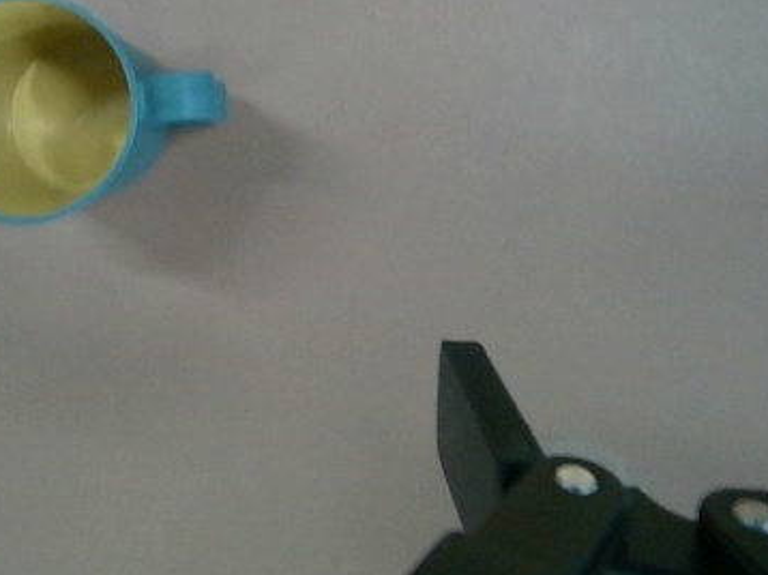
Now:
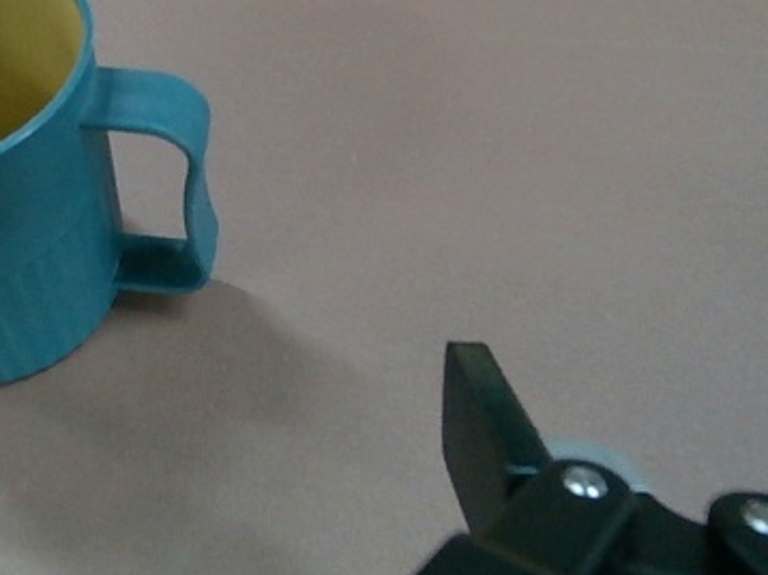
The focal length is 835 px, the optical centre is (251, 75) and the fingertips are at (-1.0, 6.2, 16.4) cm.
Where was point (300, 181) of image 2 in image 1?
[273, 4]
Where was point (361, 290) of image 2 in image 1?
[329, 85]
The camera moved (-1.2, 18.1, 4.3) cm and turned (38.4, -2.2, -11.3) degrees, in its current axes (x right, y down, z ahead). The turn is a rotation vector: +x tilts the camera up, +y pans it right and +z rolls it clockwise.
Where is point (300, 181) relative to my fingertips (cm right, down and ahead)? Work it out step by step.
Match in image 1: (273, 4)
Lens distortion: small
With the camera's turn undone = (273, 4) rotated by (-38.4, 2.2, 11.3) degrees = (265, 636)
Shift in y = 636 - 181 = 455 px
Pixels from centre = 636 - 75 = 561 px
Depth = (focal length * move down - pixels from centre * move ahead) / shift = (835 * 18.1 - 561 * 4.3) / 455 = (15113.5 - 2412.3) / 455 = 12701.2 / 455 = 27.9 cm
Right of the camera = (x - centre x) * depth / focal length = (300 - 251) * 27.9 / 835 = 1.6 cm
Down from the camera = (y - centre y) * depth / focal length = (181 - 75) * 27.9 / 835 = 3.5 cm
From the fingertips = (right, down, depth) - fingertips = (1.6, 3.5, 27.9) - (-1.0, 6.2, 16.4) = (2.6, -2.7, 11.5) cm
Between the fingers? no
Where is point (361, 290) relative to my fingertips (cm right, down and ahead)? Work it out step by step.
Match in image 1: (329, 85)
Lens distortion: small
With the camera's turn undone = (329, 85) rotated by (-38.4, 2.2, 11.3) degrees = (318, 778)
Shift in y = 778 - 290 = 488 px
Pixels from centre = 778 - 75 = 703 px
Depth = (focal length * move down - pixels from centre * move ahead) / shift = (835 * 18.1 - 703 * 4.3) / 488 = (15113.5 - 3022.9) / 488 = 12090.6 / 488 = 24.8 cm
Right of the camera = (x - centre x) * depth / focal length = (361 - 251) * 24.8 / 835 = 3.3 cm
Down from the camera = (y - centre y) * depth / focal length = (290 - 75) * 24.8 / 835 = 6.4 cm
From the fingertips = (right, down, depth) - fingertips = (3.3, 6.4, 24.8) - (-1.0, 6.2, 16.4) = (4.3, 0.2, 8.4) cm
Between the fingers? no
